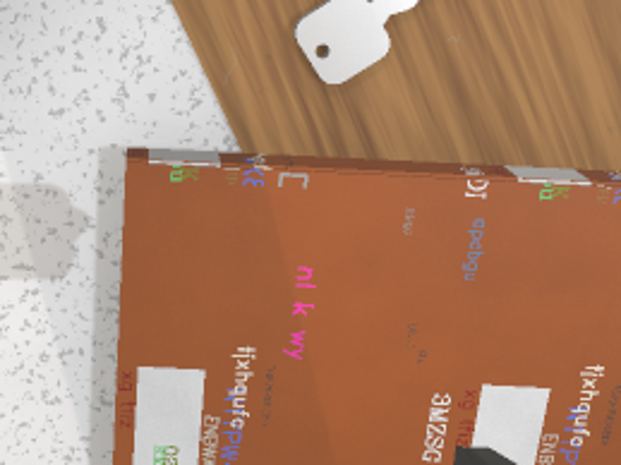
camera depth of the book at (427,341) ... 269 millimetres
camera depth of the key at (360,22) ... 237 millimetres
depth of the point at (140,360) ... 257 millimetres
